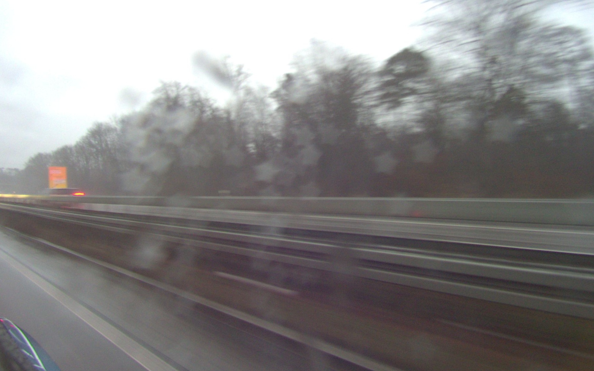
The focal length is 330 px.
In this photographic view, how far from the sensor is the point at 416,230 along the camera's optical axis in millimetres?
3480

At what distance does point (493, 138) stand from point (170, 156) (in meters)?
57.5

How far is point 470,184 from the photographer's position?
2.97m

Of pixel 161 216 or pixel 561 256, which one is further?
pixel 161 216

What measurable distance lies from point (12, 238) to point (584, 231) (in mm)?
13954

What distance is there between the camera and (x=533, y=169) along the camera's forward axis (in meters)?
2.64

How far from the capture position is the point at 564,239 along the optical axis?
2.83 m

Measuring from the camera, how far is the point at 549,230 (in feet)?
9.42

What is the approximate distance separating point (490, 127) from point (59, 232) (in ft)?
103

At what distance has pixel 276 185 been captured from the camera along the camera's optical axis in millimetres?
4514

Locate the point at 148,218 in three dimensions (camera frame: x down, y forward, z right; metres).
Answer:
(0.83, 8.22, -3.79)

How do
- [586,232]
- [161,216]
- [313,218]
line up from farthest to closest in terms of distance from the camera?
[161,216] → [313,218] → [586,232]

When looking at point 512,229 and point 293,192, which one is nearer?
point 512,229

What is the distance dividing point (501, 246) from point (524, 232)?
543 millimetres

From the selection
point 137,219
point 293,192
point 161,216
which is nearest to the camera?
point 293,192

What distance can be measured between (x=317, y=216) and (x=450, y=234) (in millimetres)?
1495

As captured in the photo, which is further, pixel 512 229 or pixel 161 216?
pixel 161 216

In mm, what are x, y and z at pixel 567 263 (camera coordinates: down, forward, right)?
(623, 2757, 2234)

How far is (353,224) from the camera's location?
3.72 meters

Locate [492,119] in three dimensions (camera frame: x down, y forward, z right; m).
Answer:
(-5.64, 28.91, 17.09)

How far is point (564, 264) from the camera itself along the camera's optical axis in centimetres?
283

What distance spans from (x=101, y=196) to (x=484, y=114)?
3048 cm

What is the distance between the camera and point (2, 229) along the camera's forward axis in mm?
12373
